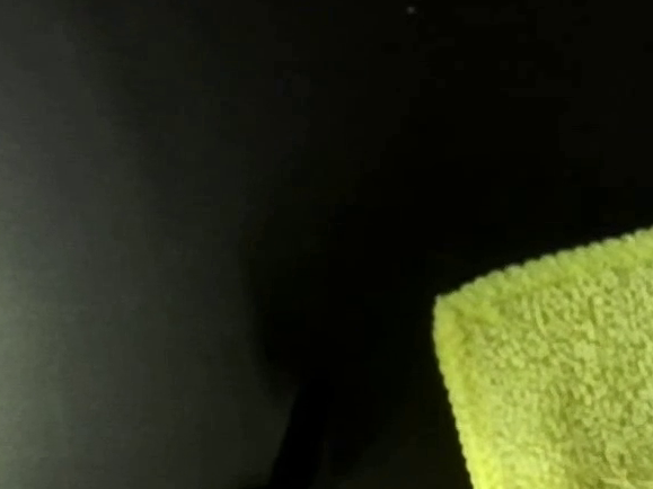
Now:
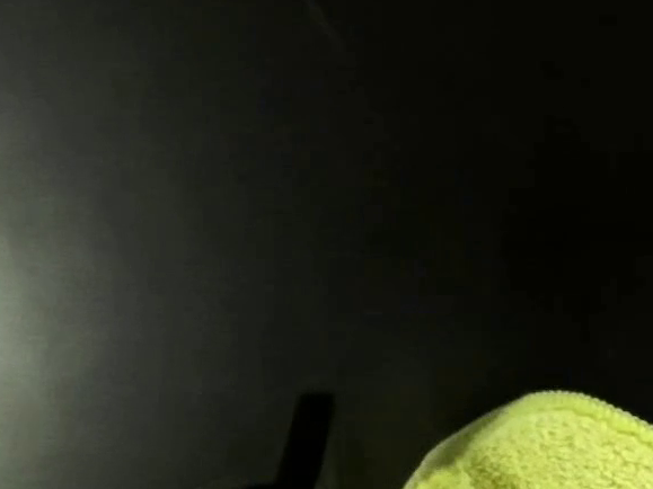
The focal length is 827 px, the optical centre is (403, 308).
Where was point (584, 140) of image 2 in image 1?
out of view
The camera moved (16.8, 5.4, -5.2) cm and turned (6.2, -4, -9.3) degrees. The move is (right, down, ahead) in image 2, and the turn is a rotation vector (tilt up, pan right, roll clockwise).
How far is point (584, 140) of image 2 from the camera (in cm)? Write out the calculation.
Same point in image 1: out of view, so can't triangulate
Depth ≈ 20.3 cm
